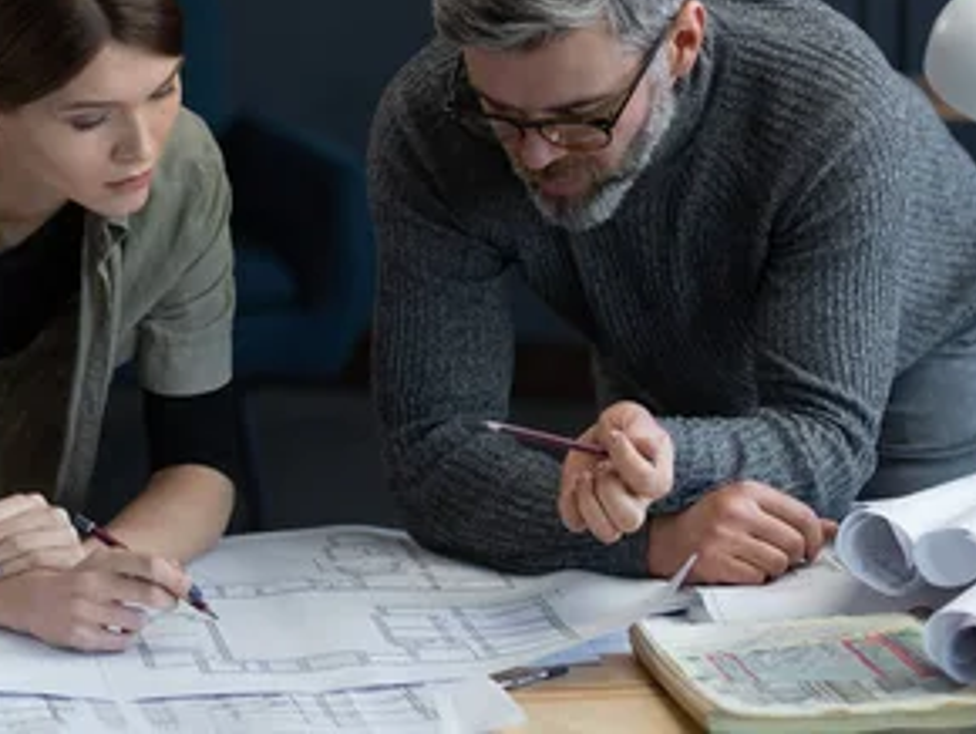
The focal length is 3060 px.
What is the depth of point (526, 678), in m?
2.064
